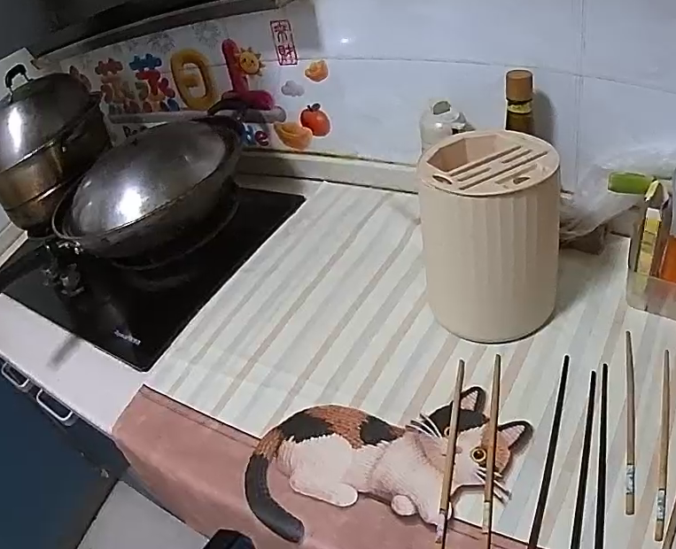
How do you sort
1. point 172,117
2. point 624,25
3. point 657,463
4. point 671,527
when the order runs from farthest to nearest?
point 172,117, point 624,25, point 657,463, point 671,527

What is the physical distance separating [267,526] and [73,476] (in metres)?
1.14

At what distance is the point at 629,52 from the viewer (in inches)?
20.93

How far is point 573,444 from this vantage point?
0.47 metres

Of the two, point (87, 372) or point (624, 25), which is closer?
point (624, 25)

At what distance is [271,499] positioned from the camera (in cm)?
51.3

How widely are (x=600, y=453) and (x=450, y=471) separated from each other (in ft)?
0.49

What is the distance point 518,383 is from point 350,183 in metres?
0.50

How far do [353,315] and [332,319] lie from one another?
26mm

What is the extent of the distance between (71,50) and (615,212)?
1.09m

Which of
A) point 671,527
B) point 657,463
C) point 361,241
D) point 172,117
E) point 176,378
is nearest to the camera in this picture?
point 671,527

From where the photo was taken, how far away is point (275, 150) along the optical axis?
996 millimetres

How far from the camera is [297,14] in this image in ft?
2.52

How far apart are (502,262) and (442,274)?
2.93 inches

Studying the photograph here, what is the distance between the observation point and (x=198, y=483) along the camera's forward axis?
0.55 meters

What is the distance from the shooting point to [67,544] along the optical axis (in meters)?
1.33

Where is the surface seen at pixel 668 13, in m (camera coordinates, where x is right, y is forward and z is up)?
(0.336, 0.472, 0.313)

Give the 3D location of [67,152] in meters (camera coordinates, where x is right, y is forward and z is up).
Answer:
(-0.540, 0.953, 0.253)

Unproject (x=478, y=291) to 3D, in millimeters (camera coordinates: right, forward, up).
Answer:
(146, 550, -17)

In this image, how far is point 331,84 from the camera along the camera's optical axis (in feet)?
2.70

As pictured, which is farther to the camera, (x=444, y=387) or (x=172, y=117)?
(x=172, y=117)

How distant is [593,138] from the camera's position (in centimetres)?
63.2

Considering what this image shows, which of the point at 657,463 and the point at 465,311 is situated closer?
the point at 657,463
